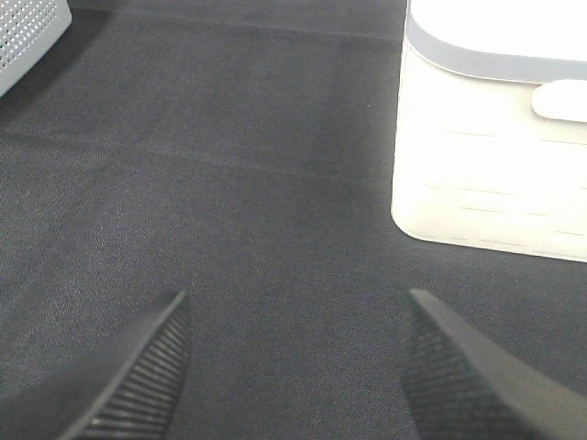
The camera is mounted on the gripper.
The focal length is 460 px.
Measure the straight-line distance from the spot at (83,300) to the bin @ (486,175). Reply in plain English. The actual distance between the spot at (83,300) and the bin @ (486,175) is close to 34.5 cm.
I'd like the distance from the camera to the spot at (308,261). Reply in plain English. The depth of the spot at (308,261) is 41.8 cm.
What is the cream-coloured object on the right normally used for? Storing or holding items
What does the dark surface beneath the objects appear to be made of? The dark surface appears to be made of woven fabric.
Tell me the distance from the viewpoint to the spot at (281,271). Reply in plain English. From the viewpoint of this photo, the spot at (281,271) is 41.1 cm away.
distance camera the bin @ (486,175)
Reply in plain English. The photo places the bin @ (486,175) at a depth of 34.8 cm.
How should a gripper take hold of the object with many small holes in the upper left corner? It should grip the object gently by its edge and avoid squeezing hard enough to bend it.
